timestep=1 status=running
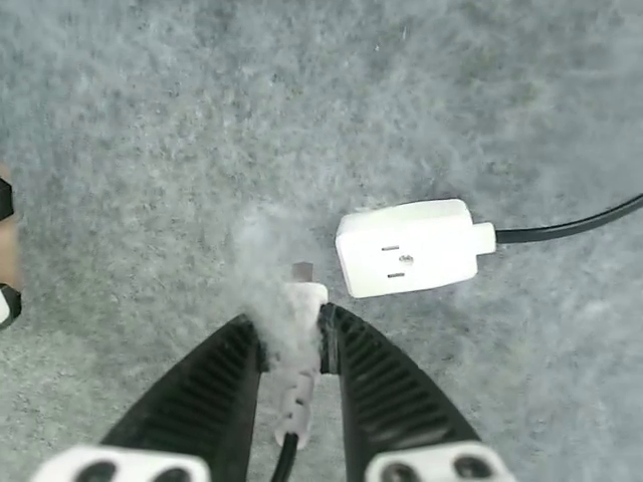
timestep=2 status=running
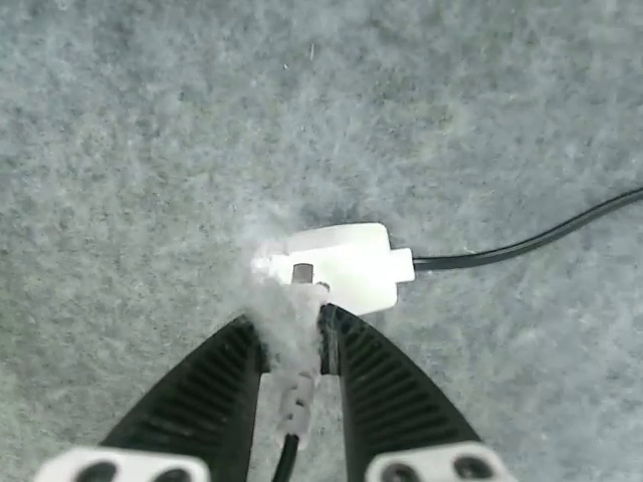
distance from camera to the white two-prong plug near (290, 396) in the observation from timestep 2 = 4.6 inches
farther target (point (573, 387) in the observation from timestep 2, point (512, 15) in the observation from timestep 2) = point (573, 387) in the observation from timestep 2
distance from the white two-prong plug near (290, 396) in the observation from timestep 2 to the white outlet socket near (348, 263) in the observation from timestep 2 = 2.1 inches
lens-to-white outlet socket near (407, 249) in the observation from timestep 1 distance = 6.5 inches
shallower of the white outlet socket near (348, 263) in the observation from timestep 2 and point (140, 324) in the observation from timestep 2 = the white outlet socket near (348, 263) in the observation from timestep 2
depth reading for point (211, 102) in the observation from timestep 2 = 6.1 inches
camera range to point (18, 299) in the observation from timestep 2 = 7.5 inches
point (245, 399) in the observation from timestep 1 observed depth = 4.0 inches
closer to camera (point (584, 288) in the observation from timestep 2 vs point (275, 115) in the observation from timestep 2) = point (275, 115) in the observation from timestep 2
